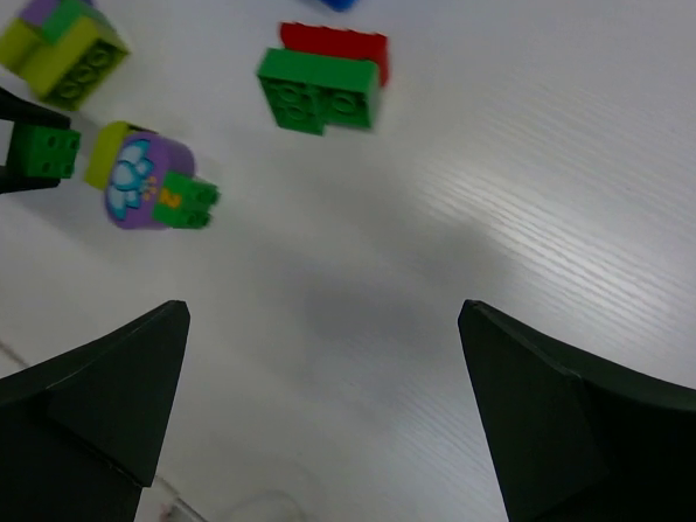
- how far in front of the tool tip is the green brick at (40, 151), along the approach
Measure in inches.
- 5.5 inches
- How far must you still advance to be level with the lime-green brick at (63, 71) in inches?
- 7.9 inches
- Given the gripper's current pointing direction, how far ahead of the fingertips is the purple lotus-printed brick at (150, 154) in inches?
- 5.7 inches
- so is the purple lotus-printed brick at (150, 154) left of the tool tip or what
Return a boolean.
- true
